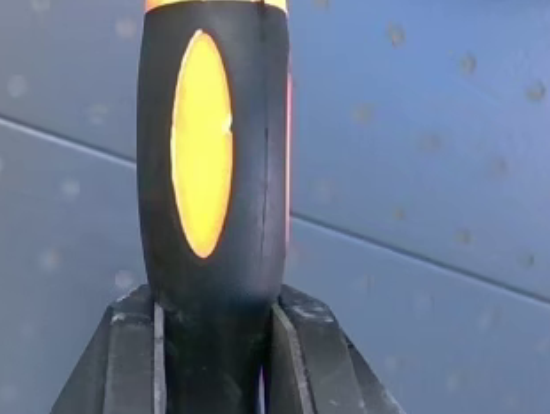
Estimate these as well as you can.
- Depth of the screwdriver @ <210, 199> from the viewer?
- I'd estimate 11 cm.
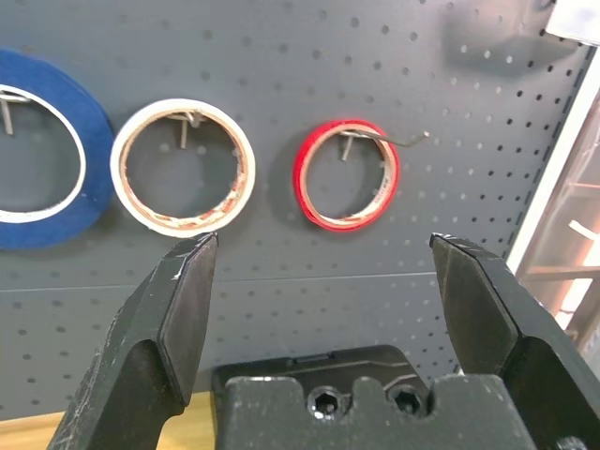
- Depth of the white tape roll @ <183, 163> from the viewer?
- I'd estimate 26 cm.
